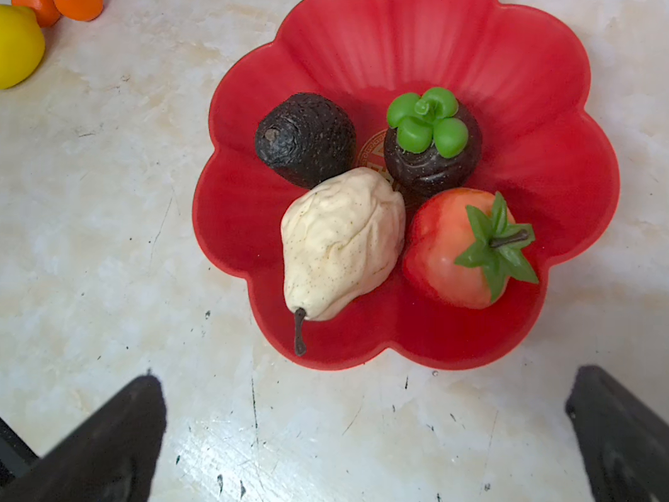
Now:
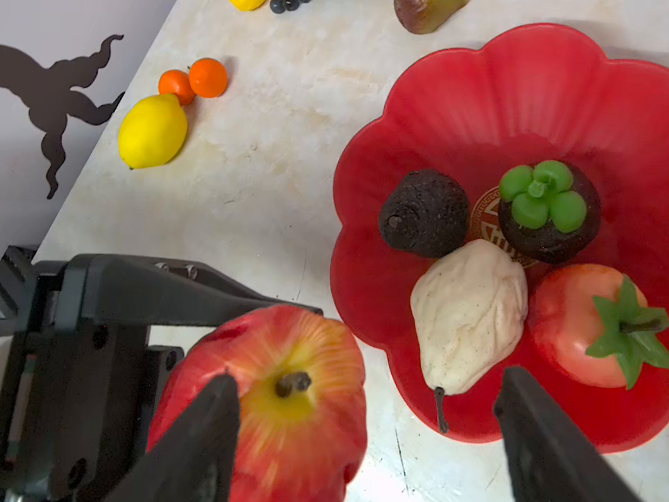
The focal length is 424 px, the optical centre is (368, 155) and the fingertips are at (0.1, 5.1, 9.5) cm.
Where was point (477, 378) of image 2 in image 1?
[346, 301]
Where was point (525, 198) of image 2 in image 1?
[410, 121]
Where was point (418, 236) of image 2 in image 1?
[295, 153]
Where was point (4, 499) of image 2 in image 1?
out of view
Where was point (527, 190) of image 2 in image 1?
[413, 111]
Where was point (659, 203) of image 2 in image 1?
[533, 142]
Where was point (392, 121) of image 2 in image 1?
[283, 48]
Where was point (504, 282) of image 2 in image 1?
[383, 205]
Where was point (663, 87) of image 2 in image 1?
[546, 32]
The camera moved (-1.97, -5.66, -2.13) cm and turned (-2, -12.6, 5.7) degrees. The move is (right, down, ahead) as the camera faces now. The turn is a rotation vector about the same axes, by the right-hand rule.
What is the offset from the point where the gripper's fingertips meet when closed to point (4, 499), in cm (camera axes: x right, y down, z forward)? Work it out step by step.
Match in image 1: out of view, so can't triangulate
Depth by eye ≈ 13.8 cm
Right of the camera ≈ -11.9 cm
Down from the camera ≈ 10.5 cm
From the fingertips = (right, down, depth) - fingertips = (-11.9, 10.5, 13.8) - (0.1, 5.1, 9.5) = (-12.0, 5.4, 4.3) cm
Is that point where the fingertips would close? no
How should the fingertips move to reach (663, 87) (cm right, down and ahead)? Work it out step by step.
Match in image 1: (546, 32)
Lens distortion: small
Without the rotation = (546, 32) rotated by (2, 12.6, -5.7) degrees = (655, -26)
Disparity in y = -26 - 87 = -113 px
Pixels from centre = -26 - 155 = -181 px
Depth = (focal length · move down - pixels from centre · move ahead) / disparity = (424 · (-5.66) - (-181) · (-2.13)) / (-113) = (-2399.84 - 385.53) / (-113) = -2785.37 / (-113) = 24.6 cm
Right of the camera ≈ 17.2 cm
Down from the camera ≈ -3.7 cm
From the fingertips = (right, down, depth) - fingertips = (17.2, -3.7, 24.6) - (0.1, 5.1, 9.5) = (17.1, -8.8, 15.1) cm
Is that point where the fingertips would close? no
